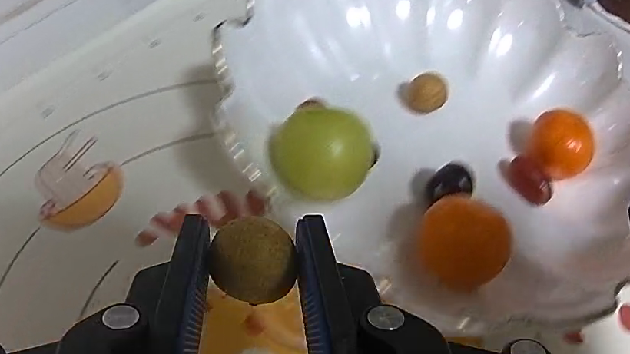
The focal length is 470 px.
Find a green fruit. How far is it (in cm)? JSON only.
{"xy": [323, 147], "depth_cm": 22.0}
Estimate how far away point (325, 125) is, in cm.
22.2
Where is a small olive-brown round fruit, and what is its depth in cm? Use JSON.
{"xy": [250, 258], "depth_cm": 10.9}
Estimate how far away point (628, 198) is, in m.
0.213
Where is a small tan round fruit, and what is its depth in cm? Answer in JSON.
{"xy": [426, 91], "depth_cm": 28.4}
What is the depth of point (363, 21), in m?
0.327
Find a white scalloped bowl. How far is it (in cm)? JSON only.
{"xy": [344, 33], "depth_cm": 32.2}
